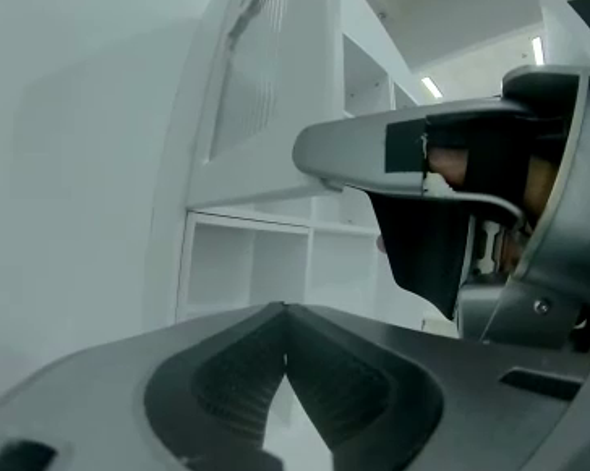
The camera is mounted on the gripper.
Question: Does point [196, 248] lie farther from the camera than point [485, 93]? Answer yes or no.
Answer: no

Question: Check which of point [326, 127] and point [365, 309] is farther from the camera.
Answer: point [365, 309]

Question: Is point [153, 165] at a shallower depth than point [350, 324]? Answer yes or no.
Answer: no

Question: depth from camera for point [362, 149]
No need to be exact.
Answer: 94 millimetres

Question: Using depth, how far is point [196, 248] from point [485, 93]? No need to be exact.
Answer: 5549 millimetres

